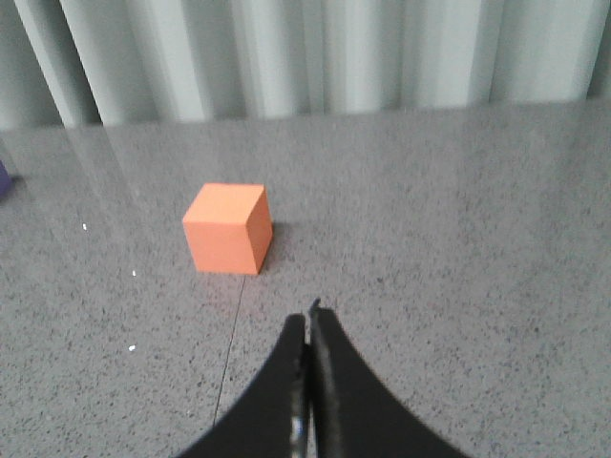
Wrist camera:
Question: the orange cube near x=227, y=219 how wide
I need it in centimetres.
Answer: 8.5 centimetres

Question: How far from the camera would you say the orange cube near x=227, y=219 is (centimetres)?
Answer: 40.7 centimetres

